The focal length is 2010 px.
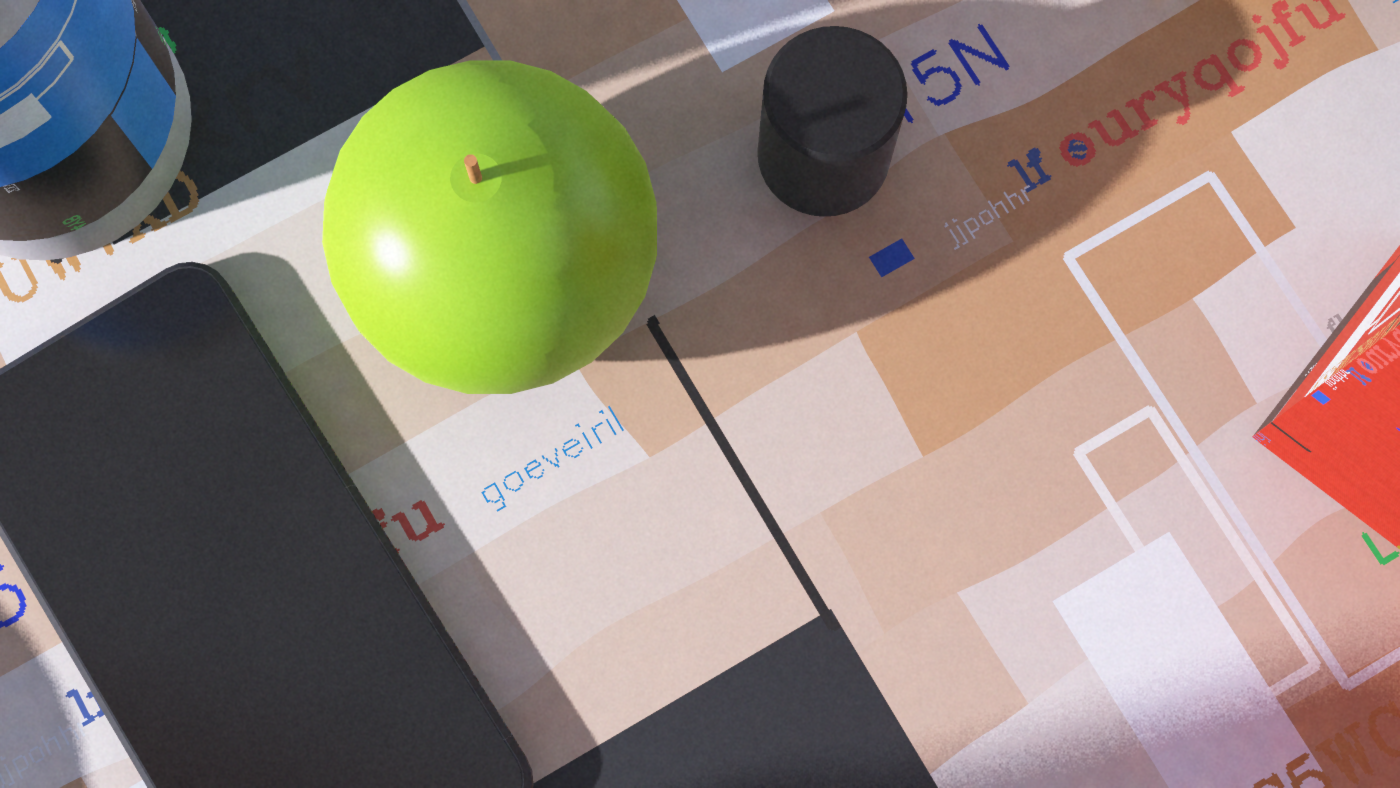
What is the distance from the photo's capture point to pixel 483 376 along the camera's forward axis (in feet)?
1.360

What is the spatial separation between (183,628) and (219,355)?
0.201 feet

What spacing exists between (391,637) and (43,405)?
3.71 inches

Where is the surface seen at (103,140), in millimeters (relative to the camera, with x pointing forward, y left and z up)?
(423, 126, 53)

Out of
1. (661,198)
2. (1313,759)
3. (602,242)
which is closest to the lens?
(602,242)

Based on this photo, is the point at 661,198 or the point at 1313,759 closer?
the point at 1313,759

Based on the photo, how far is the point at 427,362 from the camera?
1.355 feet

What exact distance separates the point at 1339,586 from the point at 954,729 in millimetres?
92

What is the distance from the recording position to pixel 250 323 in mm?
452

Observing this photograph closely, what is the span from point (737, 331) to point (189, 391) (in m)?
0.124

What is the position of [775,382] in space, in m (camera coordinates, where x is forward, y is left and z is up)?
(0.457, -0.017, 0.003)

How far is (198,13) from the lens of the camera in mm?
476

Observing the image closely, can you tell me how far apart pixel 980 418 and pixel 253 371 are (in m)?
0.164

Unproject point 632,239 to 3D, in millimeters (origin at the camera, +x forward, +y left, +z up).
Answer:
(413, 14, 32)

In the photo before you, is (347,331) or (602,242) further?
(347,331)

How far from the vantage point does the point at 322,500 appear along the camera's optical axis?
44.2 cm

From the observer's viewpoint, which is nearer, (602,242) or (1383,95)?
(602,242)

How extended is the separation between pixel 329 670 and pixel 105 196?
0.378 feet

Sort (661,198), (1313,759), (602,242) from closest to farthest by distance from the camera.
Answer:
(602,242), (1313,759), (661,198)

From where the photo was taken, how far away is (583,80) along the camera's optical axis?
473 mm

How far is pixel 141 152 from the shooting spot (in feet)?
1.450

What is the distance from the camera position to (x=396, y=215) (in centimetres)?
40.0

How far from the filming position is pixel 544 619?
44.4 cm
